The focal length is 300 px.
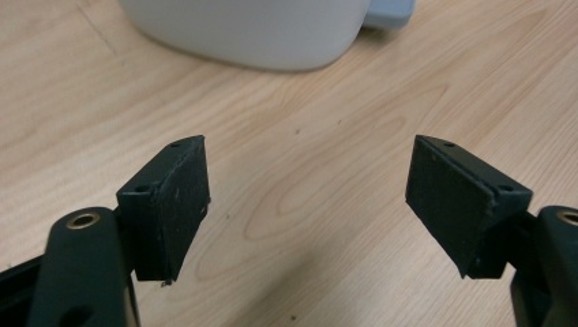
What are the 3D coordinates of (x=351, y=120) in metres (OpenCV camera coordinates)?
(0.041, -0.027, 0.191)

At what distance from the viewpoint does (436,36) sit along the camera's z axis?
0.769 ft

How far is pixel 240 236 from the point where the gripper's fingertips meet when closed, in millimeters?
62

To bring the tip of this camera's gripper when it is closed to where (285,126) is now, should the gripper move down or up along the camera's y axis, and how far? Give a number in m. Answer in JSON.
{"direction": "up", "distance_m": 0.030}

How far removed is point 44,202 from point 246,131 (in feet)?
0.375

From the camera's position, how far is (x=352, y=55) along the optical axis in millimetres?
218

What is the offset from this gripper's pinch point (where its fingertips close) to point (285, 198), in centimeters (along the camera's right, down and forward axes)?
(-1.2, 1.3, 5.2)

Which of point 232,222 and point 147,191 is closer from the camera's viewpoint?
point 147,191

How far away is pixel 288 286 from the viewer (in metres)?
0.143

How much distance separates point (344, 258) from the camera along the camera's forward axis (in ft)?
0.495

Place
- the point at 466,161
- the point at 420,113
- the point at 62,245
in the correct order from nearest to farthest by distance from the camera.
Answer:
the point at 62,245, the point at 466,161, the point at 420,113

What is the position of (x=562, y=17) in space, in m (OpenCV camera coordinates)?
(0.240, -0.128, 0.257)

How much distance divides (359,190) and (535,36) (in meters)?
0.217

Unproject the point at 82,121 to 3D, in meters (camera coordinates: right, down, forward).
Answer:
(-0.125, -0.025, 0.178)

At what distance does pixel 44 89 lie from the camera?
187 mm

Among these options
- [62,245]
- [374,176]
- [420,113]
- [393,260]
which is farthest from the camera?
[420,113]

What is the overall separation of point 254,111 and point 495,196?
0.478ft

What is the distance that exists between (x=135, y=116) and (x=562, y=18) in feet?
1.165

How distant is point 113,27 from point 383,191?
0.221m

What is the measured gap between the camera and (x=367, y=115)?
194mm

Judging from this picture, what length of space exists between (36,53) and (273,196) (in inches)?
7.53

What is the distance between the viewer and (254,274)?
0.475ft

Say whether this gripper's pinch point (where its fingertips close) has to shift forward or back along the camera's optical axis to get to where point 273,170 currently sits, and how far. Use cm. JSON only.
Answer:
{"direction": "forward", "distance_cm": 5.9}

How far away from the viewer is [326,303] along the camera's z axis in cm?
14.1

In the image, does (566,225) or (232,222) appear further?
(232,222)

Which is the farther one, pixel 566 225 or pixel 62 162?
pixel 62 162

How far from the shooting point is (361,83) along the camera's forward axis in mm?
206
